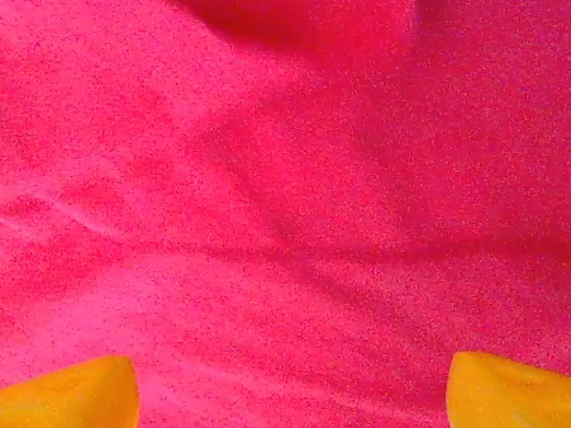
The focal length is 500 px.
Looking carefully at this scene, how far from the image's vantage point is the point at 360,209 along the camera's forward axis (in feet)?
0.39

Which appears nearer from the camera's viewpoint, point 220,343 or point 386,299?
point 386,299

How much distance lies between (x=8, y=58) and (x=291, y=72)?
92 millimetres

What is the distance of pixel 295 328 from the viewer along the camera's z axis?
14.6 cm

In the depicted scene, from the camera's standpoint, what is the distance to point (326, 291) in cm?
13.5

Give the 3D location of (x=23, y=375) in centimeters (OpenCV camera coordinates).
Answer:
(-11.9, 7.3, 22.7)

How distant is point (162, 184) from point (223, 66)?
4.1cm

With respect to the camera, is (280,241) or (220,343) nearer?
(280,241)

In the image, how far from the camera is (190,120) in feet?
0.42

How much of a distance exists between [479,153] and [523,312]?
4.1cm

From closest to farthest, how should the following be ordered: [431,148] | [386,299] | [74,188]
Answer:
[431,148]
[386,299]
[74,188]

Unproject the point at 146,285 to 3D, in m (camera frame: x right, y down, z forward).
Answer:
(-0.047, 0.024, 0.167)

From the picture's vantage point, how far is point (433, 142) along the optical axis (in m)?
0.10

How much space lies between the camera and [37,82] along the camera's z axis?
14.4 centimetres

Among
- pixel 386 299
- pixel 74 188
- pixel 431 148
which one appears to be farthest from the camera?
pixel 74 188

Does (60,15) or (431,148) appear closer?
(431,148)

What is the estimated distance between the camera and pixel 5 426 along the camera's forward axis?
2.88 inches

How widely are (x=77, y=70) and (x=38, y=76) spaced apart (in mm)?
16

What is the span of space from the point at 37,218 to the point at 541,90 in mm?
158

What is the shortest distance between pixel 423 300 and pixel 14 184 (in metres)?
0.13

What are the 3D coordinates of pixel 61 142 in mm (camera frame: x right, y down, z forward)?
(-68, -22, 150)

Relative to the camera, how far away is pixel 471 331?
12.4cm

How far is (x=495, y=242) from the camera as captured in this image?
0.365ft
